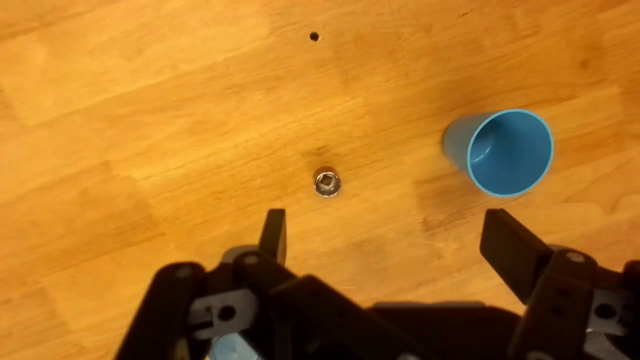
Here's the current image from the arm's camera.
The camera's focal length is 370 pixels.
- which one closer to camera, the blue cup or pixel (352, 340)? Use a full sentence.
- Of the blue cup and pixel (352, 340), the camera is closer to pixel (352, 340).
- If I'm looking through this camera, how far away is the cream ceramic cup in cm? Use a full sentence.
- There isn't a cream ceramic cup in this view.
